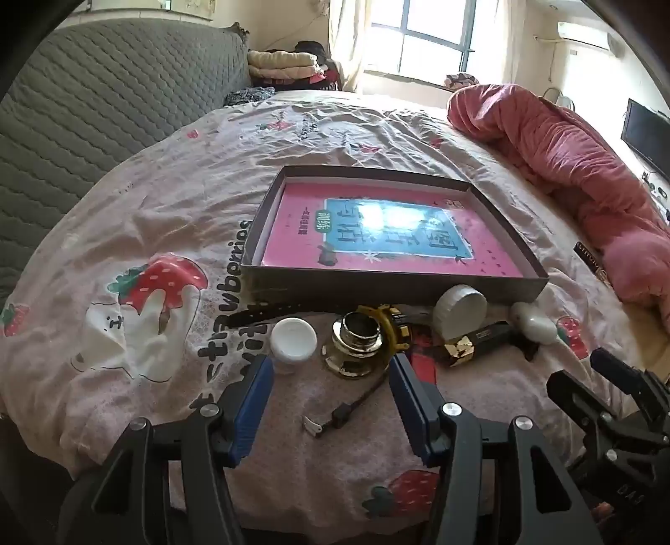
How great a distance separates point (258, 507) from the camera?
0.377 ft

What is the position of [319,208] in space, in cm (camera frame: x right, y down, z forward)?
(-1.7, -10.4, 30.6)

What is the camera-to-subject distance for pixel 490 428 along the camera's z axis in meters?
0.07

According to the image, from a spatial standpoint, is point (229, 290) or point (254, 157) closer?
point (229, 290)

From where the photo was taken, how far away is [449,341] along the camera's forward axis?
0.19 meters

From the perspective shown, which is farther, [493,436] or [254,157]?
[254,157]

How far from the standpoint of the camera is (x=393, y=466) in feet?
0.44

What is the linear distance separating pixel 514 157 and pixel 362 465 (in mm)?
1002

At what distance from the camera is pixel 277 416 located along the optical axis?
0.491 ft

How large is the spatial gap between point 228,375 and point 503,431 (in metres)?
0.15

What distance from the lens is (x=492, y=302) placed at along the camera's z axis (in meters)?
0.22

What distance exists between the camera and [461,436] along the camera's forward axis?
0.198 ft

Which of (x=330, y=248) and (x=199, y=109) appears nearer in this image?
(x=330, y=248)

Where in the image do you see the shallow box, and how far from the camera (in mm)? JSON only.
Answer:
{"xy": [398, 289], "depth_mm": 200}

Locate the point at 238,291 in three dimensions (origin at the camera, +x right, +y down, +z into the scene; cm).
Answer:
(-8.2, -0.2, 21.5)

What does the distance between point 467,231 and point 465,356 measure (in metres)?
0.19

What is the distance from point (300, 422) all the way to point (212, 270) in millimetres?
159

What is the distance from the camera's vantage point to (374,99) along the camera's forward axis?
1.15m

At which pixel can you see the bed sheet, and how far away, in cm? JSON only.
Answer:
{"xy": [125, 201], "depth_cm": 30.3}

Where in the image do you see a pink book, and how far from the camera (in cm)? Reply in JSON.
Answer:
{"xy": [376, 235], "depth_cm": 27.2}
